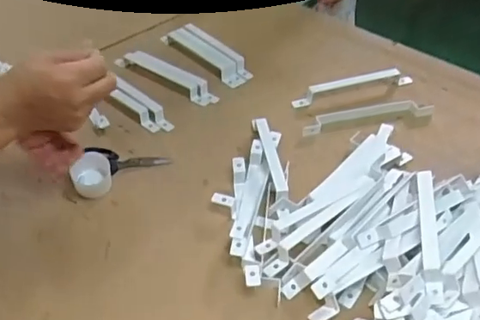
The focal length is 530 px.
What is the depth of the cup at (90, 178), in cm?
89.7
